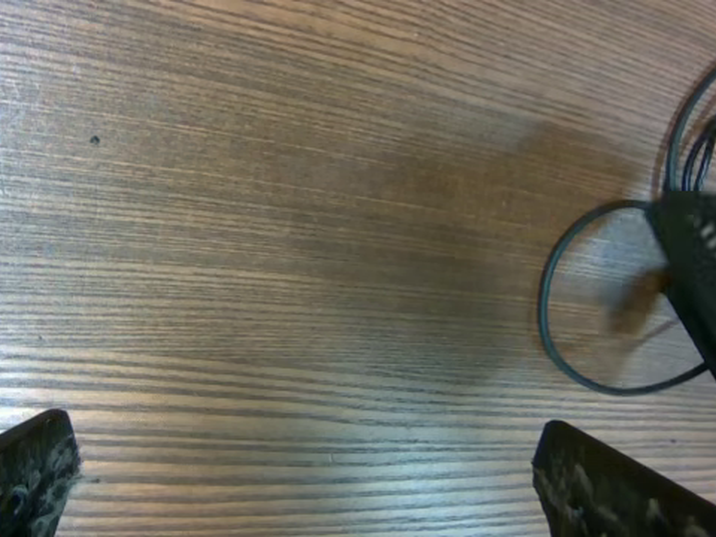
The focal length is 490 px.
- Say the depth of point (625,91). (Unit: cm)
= 23.8
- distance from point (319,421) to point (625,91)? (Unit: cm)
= 20.8
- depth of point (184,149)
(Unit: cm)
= 16.5
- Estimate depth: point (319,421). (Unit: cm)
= 21.0
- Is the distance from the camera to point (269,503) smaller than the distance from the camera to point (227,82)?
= no
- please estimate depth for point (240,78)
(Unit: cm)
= 16.8
